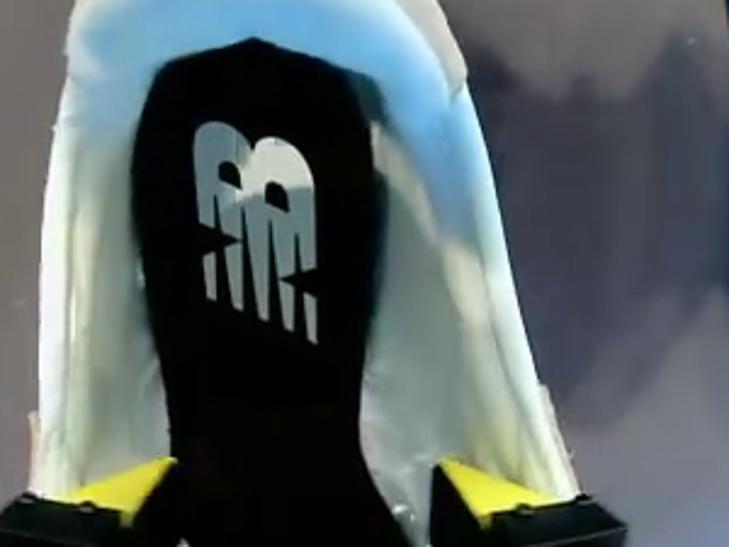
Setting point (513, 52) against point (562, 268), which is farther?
point (562, 268)

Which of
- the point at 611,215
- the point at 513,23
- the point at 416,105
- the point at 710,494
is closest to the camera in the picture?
the point at 416,105

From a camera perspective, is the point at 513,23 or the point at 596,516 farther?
the point at 513,23

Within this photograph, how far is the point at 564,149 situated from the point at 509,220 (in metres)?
0.035

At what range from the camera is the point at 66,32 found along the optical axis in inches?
5.42

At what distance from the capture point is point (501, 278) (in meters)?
0.091

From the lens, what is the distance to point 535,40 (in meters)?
0.165

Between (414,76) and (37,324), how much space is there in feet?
0.535

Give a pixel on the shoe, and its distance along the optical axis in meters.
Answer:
(482,290), 0.090 meters

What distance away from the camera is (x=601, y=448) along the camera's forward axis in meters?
0.213

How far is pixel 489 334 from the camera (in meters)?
0.090

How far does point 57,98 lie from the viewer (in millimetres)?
143

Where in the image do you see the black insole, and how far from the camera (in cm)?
(253, 290), 12.3 cm

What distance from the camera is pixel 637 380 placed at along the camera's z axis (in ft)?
0.681

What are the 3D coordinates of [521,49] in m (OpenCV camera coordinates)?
(0.058, -0.079, 0.166)

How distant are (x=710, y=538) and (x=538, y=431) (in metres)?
0.310

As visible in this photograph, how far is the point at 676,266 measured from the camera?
0.650ft

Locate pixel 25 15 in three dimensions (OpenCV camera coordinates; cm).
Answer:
(-11.5, -9.1, 13.3)

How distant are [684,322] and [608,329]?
4.8 cm
